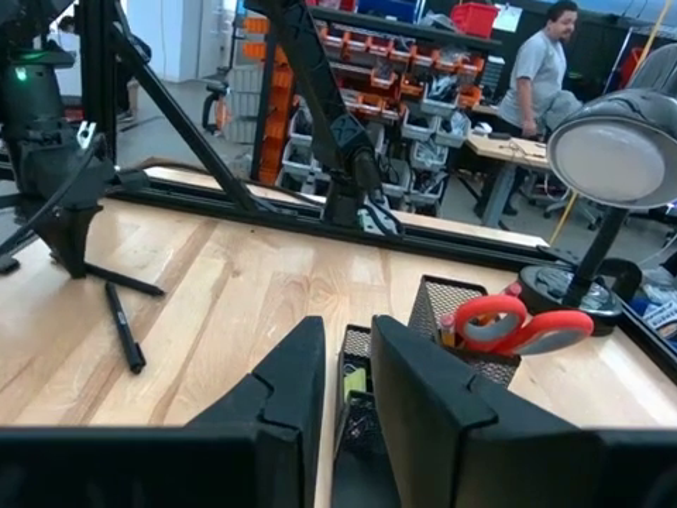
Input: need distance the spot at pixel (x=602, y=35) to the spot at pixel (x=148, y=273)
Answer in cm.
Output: 439.6 cm
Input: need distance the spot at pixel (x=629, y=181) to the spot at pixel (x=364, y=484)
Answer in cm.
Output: 36.7 cm
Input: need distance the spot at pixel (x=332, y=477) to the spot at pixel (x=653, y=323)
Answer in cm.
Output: 232.3 cm
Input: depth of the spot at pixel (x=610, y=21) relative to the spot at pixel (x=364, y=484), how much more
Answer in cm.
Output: 345.9 cm
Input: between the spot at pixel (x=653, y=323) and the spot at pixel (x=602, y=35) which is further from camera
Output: the spot at pixel (x=602, y=35)
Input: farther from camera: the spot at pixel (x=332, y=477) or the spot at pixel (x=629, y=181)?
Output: the spot at pixel (x=629, y=181)
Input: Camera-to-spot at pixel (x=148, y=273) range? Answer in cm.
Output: 47.9 cm
